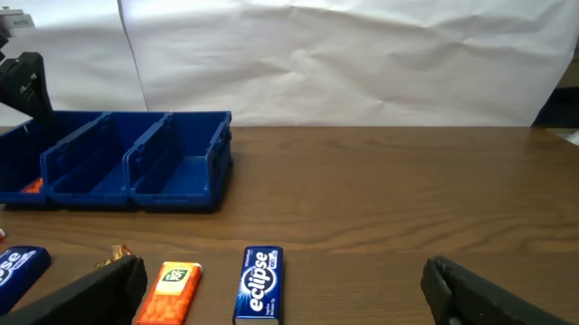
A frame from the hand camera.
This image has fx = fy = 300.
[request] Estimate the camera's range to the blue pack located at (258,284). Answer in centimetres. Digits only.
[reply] 26
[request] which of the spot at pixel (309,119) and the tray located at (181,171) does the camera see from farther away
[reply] spot at pixel (309,119)
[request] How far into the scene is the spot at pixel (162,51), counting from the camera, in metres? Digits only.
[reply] 0.54
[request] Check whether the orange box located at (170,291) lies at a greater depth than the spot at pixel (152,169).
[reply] no
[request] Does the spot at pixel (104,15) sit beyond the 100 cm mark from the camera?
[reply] no
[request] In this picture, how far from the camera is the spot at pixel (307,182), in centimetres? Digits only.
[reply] 44
